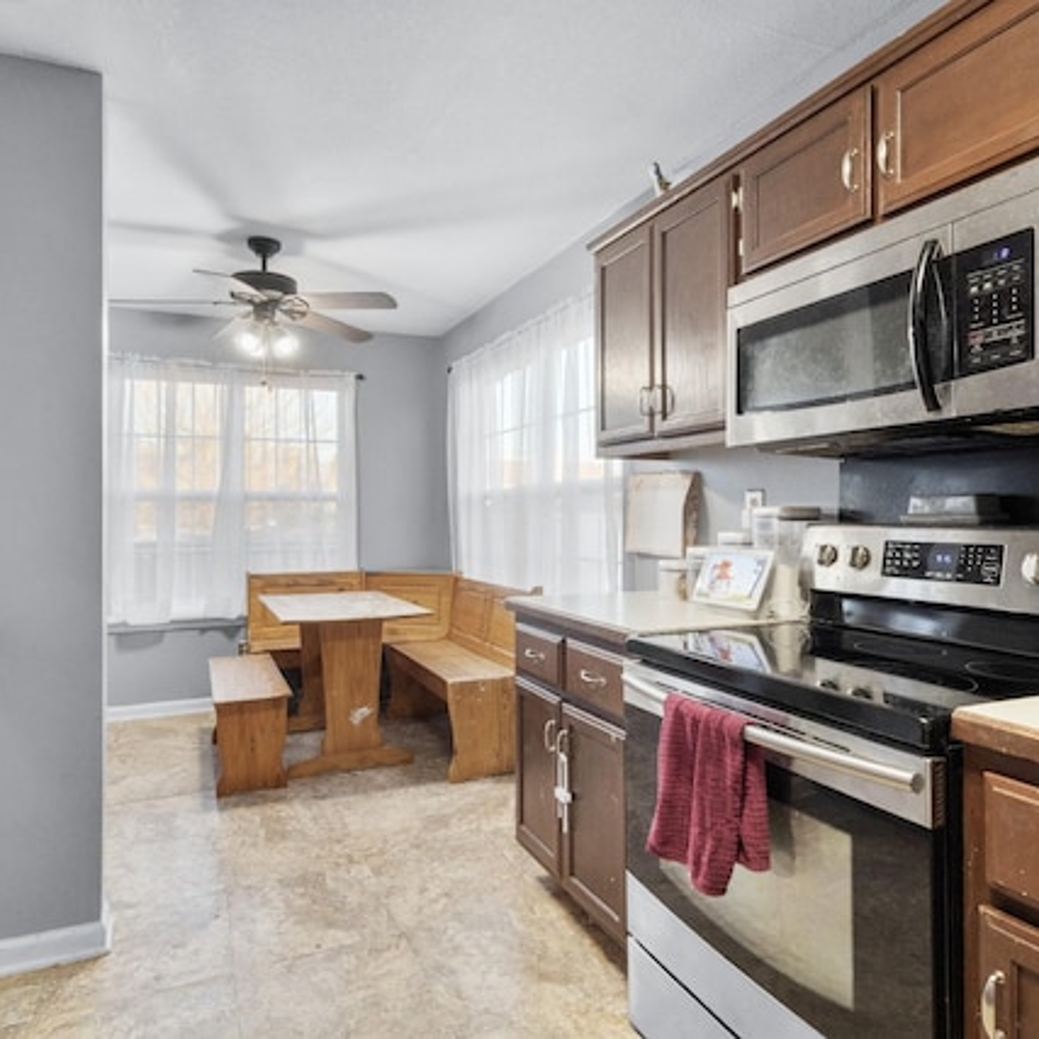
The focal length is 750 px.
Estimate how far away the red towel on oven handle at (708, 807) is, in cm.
137.9
